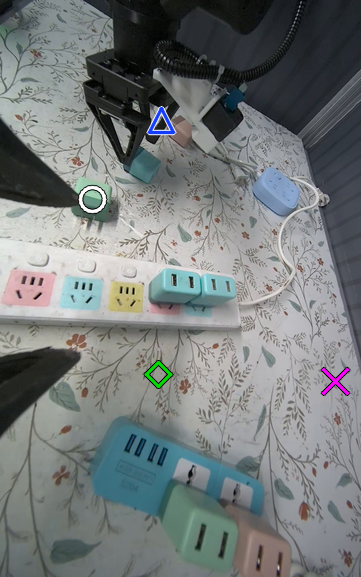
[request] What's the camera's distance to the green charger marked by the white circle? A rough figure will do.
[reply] 26 cm or so.
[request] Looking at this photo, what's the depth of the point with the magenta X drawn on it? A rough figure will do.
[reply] Estimated at 34 cm.
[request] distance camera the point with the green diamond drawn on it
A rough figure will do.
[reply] It's 24 cm away.
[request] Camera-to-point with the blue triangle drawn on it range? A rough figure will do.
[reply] 29 cm or so.
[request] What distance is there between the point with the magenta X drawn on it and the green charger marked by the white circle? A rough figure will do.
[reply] roughly 45 cm
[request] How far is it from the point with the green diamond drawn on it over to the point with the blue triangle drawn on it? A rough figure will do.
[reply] Somewhere around 34 cm.
